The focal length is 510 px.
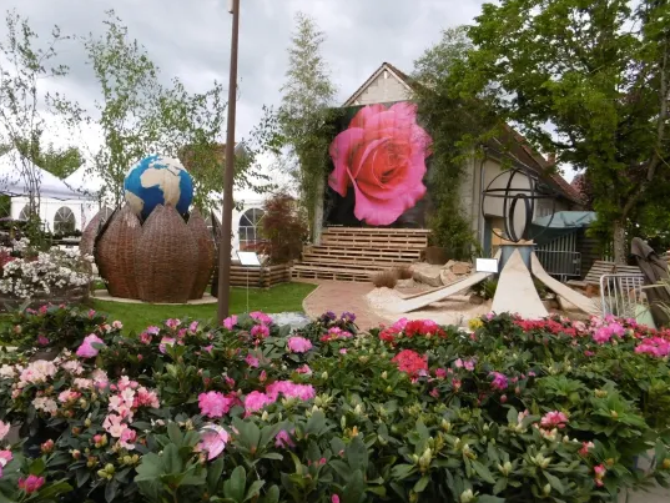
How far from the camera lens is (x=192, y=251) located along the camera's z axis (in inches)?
327

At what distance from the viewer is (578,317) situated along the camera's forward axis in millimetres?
8502

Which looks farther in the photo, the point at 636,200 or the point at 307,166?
the point at 307,166

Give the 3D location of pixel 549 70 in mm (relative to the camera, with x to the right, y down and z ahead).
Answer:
(5054, -4276, 12276)

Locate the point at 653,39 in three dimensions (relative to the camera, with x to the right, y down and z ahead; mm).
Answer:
(6453, -4314, 10640)

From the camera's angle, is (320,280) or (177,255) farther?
(320,280)

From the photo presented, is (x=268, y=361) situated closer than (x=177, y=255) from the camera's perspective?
Yes

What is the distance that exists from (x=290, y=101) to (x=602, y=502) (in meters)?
16.6

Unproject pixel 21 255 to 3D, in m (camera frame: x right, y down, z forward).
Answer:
(-4.77, 0.06, 7.61)

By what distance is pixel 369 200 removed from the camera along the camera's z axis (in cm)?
1642

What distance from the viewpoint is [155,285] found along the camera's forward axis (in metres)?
8.20

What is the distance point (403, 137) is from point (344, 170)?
2.16 meters

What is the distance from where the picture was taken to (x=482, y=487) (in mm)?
1538

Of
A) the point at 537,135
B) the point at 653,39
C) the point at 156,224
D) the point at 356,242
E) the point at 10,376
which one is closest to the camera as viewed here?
the point at 10,376

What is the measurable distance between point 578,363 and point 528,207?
245 inches

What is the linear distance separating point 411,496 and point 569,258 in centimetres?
2114

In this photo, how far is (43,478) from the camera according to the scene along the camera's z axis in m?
1.12

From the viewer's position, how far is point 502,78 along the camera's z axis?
497 inches

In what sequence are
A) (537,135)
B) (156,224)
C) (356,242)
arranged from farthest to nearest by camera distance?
(356,242), (537,135), (156,224)

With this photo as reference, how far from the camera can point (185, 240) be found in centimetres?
822

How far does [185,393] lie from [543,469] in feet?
4.42

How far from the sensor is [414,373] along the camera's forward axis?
2.43 metres

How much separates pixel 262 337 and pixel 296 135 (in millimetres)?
14744
